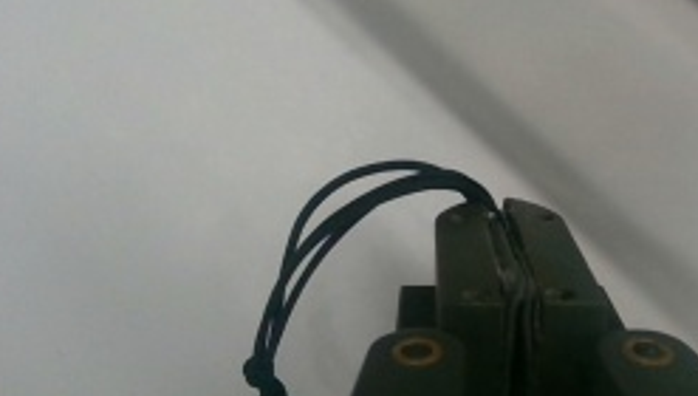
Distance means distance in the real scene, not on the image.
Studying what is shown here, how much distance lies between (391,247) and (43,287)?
8.2 centimetres

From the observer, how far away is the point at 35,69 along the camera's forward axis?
174 millimetres

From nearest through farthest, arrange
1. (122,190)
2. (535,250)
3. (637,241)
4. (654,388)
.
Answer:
(654,388) < (535,250) < (637,241) < (122,190)

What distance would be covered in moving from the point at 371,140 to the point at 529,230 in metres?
0.067

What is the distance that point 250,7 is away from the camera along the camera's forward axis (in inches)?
6.75

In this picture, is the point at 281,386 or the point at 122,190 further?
the point at 122,190

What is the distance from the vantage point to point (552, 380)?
0.075m

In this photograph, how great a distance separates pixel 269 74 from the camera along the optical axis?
0.540 feet

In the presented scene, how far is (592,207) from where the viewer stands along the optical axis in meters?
0.143

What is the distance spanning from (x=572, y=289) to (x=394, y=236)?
7.2cm

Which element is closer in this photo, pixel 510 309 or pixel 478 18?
pixel 510 309

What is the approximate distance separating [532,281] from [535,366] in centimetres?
1.2

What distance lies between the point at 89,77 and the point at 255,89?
0.044 meters

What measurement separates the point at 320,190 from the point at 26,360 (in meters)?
0.077

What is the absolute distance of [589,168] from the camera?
0.477 ft

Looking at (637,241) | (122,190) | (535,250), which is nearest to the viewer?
(535,250)

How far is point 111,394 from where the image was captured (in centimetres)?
14.6

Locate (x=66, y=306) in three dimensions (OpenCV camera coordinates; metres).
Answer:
(-0.065, 0.026, 0.153)

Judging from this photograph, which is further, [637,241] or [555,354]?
[637,241]

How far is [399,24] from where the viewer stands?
0.164m

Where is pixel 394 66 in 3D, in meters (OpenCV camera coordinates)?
(0.012, -0.034, 0.161)

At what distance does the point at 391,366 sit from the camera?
0.070m

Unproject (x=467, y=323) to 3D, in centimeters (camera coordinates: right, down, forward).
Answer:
(1.5, 1.6, 7.7)
